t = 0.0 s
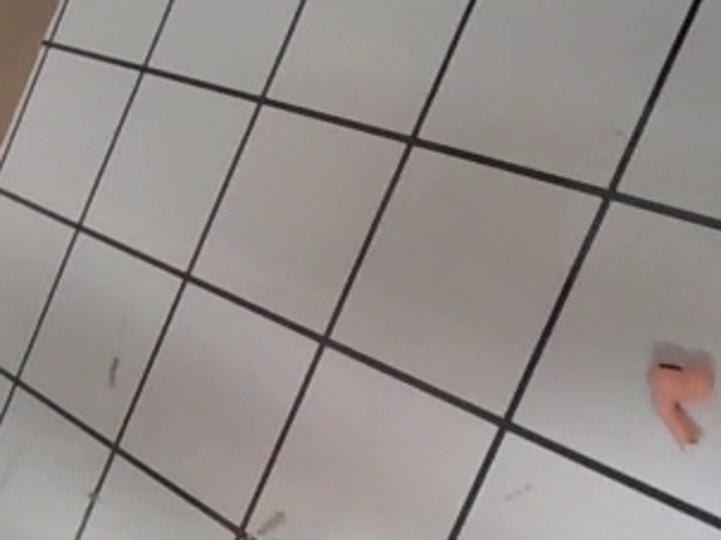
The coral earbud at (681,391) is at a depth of 34.4 centimeters.
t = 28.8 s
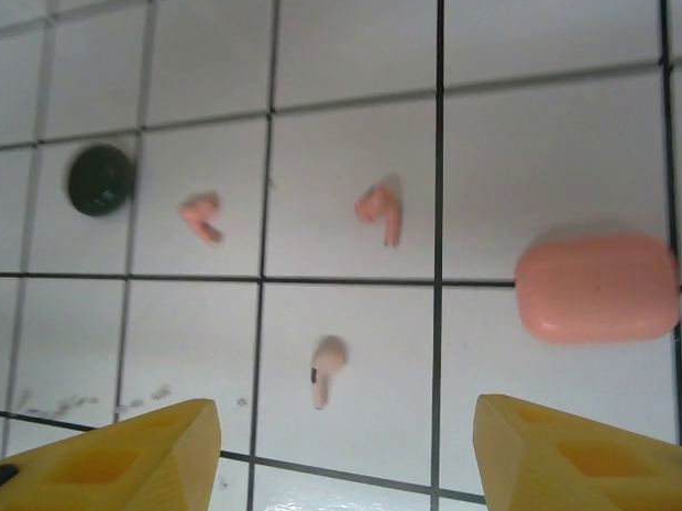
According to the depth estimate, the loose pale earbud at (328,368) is 23.0 centimeters from the camera.
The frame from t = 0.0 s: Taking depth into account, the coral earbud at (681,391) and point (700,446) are 2.1 centimeters apart.
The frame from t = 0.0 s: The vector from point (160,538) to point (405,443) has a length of 14.7 centimeters.
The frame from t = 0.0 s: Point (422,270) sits 42.4 centimeters from the camera.
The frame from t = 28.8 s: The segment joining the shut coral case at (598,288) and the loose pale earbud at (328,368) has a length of 13.2 centimeters.
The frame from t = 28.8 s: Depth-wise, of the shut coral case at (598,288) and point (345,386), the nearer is the shut coral case at (598,288).
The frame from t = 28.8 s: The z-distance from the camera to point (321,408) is 22.7 centimeters.
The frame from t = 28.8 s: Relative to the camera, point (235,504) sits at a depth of 23.9 centimeters.
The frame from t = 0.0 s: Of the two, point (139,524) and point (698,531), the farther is point (139,524).
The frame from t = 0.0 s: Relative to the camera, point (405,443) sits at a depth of 40.3 centimeters.
